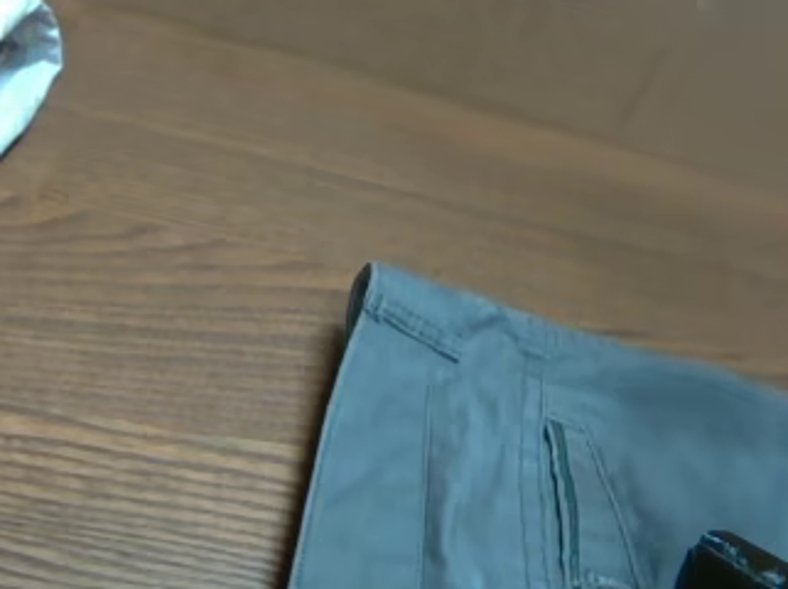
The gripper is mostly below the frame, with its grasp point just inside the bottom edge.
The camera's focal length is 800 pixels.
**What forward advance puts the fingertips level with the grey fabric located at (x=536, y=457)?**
~17.4cm

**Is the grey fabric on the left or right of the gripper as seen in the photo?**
right

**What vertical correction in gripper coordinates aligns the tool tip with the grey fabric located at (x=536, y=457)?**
down 12.4cm

